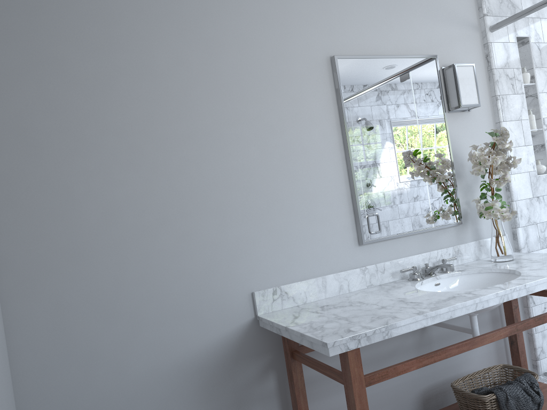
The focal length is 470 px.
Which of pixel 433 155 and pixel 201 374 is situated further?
pixel 433 155

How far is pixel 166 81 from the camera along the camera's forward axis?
81.9 inches

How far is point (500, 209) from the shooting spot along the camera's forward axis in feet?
8.07

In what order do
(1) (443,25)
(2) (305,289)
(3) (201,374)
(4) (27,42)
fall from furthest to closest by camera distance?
(1) (443,25)
(2) (305,289)
(3) (201,374)
(4) (27,42)

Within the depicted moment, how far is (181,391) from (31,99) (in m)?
1.34

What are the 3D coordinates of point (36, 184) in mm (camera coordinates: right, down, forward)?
(-924, -78, 1844)

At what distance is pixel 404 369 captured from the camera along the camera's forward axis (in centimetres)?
178

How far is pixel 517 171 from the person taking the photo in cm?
550

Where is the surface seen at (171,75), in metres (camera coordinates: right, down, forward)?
(-0.45, -0.57, 2.09)

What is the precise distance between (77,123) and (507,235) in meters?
2.46

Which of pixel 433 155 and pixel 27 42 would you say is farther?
pixel 433 155

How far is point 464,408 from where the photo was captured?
230 centimetres

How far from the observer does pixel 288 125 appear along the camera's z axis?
7.59 ft

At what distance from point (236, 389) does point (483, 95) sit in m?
2.20

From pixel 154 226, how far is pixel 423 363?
4.00 feet

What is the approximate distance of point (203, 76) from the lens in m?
2.15

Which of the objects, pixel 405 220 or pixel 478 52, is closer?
pixel 405 220

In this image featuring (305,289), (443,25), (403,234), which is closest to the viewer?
(305,289)

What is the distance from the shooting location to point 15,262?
1798mm

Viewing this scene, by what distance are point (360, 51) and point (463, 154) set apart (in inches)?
34.1

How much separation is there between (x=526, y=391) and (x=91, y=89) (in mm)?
2336

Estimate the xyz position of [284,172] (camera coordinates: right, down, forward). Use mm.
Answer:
(55, -156, 2287)

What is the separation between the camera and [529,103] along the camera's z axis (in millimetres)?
5818
